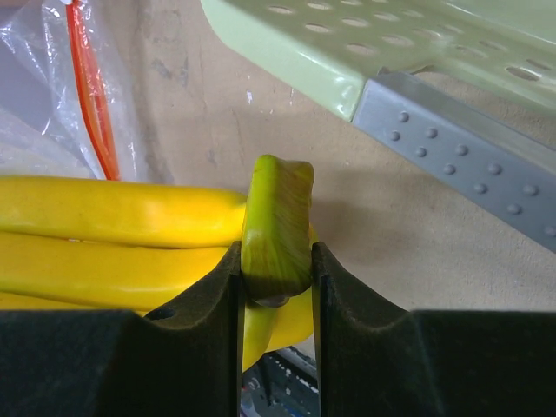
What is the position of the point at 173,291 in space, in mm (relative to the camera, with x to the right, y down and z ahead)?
(-51, 36, 156)

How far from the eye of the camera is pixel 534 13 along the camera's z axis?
109 millimetres

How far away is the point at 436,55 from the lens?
8.8 cm

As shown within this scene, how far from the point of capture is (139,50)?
32.3cm

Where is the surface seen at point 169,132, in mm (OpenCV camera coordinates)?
(-114, -81, 340)

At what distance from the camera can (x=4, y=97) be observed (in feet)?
1.319

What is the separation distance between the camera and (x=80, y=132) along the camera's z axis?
0.387m

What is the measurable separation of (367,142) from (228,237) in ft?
0.278

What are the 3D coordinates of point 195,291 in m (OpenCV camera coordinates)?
(-0.024, 0.021, 0.091)

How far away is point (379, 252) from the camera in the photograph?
19.7 centimetres

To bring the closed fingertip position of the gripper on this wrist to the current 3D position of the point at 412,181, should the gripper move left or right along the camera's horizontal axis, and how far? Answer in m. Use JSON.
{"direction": "right", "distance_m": 0.063}

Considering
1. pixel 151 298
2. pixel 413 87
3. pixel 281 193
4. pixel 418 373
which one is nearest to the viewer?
pixel 418 373

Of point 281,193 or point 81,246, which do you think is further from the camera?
point 81,246

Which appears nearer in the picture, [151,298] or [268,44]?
[268,44]

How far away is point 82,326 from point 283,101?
0.632ft

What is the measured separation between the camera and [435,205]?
16.0 centimetres

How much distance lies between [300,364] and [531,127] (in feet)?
0.916

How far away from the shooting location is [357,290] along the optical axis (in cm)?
9.1

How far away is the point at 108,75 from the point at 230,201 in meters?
0.250

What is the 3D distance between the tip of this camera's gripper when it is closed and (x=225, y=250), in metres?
0.030

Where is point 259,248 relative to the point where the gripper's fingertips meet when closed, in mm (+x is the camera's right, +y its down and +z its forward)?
(-7, -4, -35)

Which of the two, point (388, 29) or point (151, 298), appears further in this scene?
point (151, 298)

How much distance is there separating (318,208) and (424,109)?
159 mm

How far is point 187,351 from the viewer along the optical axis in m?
0.049

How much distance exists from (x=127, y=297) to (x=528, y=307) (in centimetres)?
17.8

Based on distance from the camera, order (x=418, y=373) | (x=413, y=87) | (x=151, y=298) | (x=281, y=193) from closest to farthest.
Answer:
(x=418, y=373) < (x=413, y=87) < (x=281, y=193) < (x=151, y=298)

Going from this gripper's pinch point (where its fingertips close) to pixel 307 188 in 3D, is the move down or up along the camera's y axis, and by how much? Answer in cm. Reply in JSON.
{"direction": "up", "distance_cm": 2.5}
